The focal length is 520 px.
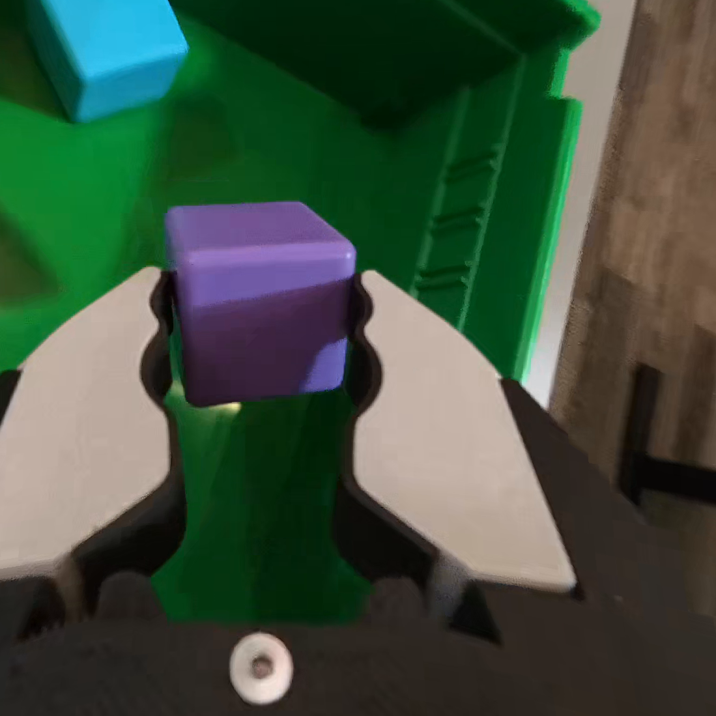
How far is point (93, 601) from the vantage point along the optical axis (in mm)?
66

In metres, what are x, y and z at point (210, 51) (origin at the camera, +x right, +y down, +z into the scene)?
(-0.066, -0.136, 0.210)

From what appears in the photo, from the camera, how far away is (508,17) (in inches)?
7.54

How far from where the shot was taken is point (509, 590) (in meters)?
0.069

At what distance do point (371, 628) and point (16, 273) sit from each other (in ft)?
0.594

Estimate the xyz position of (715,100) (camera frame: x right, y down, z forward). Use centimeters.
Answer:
(106.8, -81.7, 178.6)

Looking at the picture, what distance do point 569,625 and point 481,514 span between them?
0.049ft

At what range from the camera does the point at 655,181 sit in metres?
1.628

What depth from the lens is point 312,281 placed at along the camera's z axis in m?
0.119

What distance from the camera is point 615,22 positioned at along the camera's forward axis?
1.199 feet

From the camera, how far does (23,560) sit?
0.195 ft

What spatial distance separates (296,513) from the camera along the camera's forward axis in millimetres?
225
